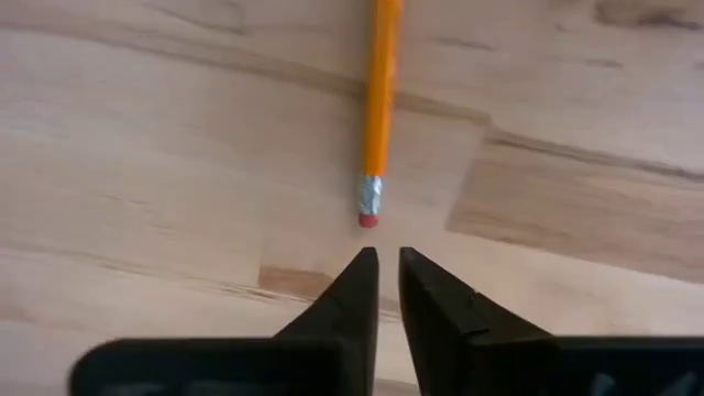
Work out which of the point at [122, 54] and the point at [603, 250] is closer to the camera.
a) the point at [122, 54]
b) the point at [603, 250]
a
Where along the depth axis is the point at [648, 311], counting from the camera?
a) 71 mm
b) 151 mm
b
In three-dimensional space, how far apart are the point at [527, 246] and the point at [603, 250]?
a) 19 mm
b) 30 mm
b
How far is the point at [338, 356] from me, looking through this camera?
a) 35 mm
b) 16 mm
c) 23 mm
a
